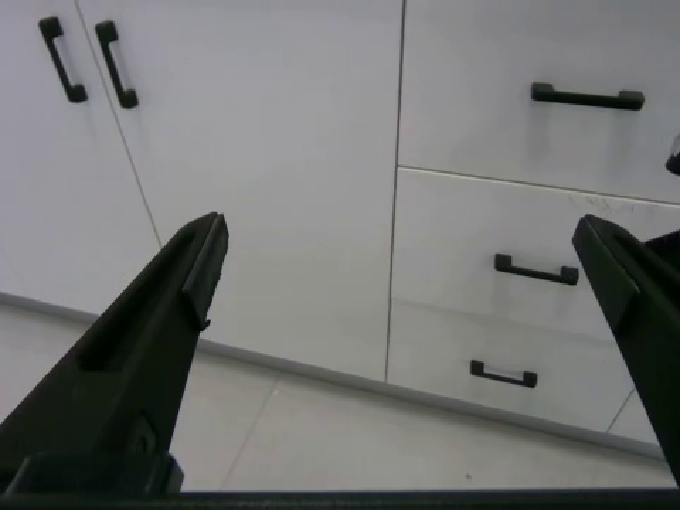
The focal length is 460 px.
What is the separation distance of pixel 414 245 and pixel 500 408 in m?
0.34

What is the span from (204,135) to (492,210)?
1.210 ft

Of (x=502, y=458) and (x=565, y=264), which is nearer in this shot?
(x=565, y=264)

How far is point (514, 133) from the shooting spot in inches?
19.05

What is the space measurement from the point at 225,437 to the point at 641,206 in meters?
0.71

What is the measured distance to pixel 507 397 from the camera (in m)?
0.71

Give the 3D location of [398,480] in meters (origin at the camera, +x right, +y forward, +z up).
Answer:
(0.095, 0.737, -0.365)

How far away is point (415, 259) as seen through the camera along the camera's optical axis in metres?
0.61

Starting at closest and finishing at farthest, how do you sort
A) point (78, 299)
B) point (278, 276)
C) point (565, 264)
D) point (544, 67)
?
point (544, 67)
point (565, 264)
point (278, 276)
point (78, 299)

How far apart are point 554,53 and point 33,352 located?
3.377ft

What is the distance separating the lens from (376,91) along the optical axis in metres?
0.51

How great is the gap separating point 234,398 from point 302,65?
593 millimetres

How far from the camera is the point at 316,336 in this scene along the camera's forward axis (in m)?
0.75

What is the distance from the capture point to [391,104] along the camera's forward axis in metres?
0.51

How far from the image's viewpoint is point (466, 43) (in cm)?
45.1

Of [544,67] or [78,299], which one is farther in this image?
[78,299]

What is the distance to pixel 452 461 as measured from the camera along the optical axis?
0.75 metres

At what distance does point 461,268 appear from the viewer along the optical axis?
59.8cm

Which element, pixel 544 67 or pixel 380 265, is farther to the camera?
pixel 380 265

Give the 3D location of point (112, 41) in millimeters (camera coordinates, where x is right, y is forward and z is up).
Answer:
(-265, 568, 250)

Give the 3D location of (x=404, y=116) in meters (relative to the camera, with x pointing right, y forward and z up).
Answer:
(0.071, 0.510, 0.150)

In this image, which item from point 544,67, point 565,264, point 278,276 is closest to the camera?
point 544,67

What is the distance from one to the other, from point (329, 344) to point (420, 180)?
332mm
